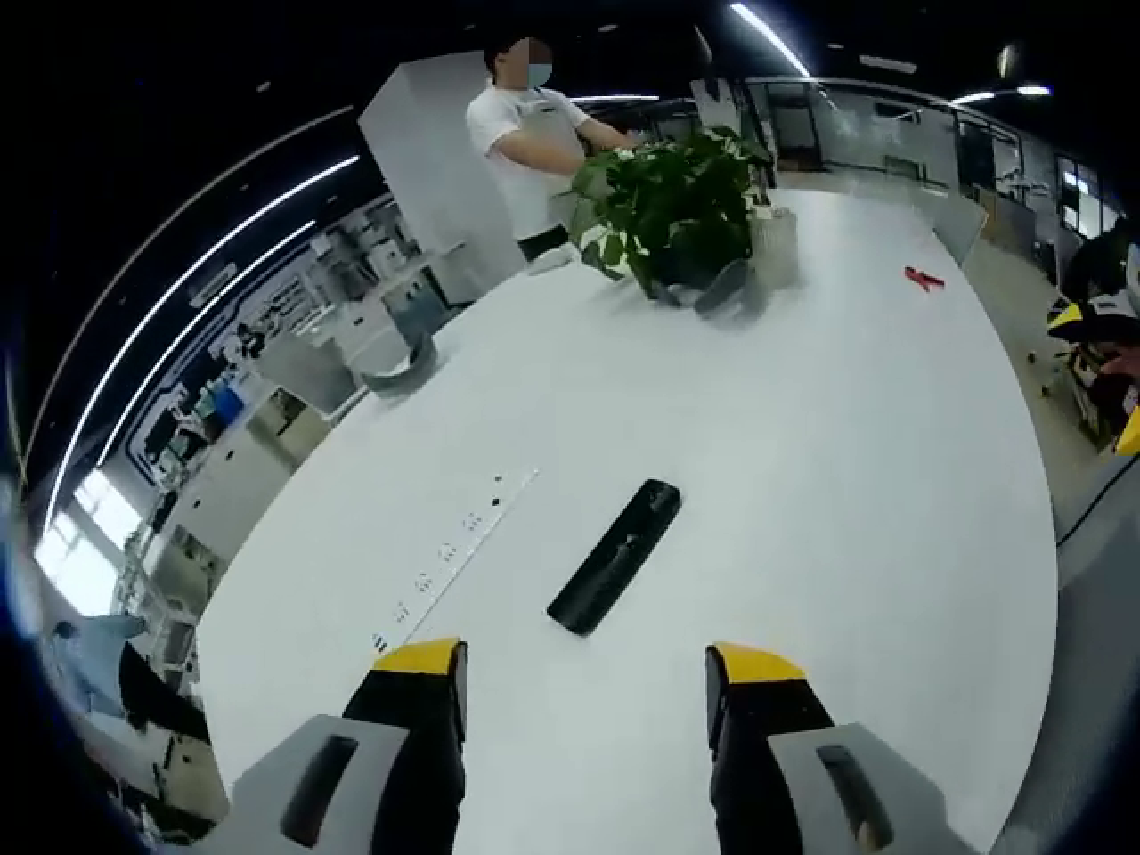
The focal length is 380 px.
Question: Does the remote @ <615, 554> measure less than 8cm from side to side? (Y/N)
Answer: Y.

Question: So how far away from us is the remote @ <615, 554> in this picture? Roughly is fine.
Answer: 31cm.

